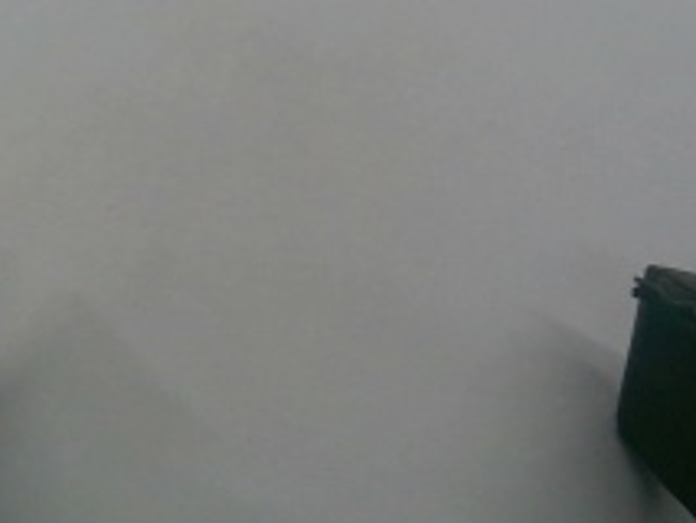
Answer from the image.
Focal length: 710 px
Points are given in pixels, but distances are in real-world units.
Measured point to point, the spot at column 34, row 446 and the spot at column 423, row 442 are 5.4 centimetres apart.
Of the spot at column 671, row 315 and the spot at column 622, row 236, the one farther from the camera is the spot at column 622, row 236.
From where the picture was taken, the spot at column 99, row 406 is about 9.6 centimetres away.
